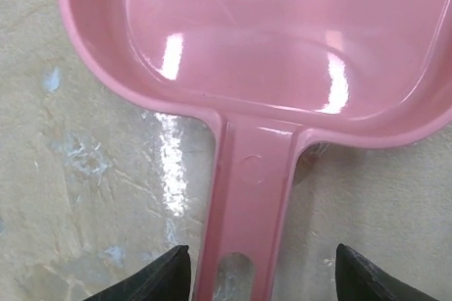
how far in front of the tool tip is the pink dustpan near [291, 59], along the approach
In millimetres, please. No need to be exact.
57
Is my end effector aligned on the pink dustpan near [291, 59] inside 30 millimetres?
no
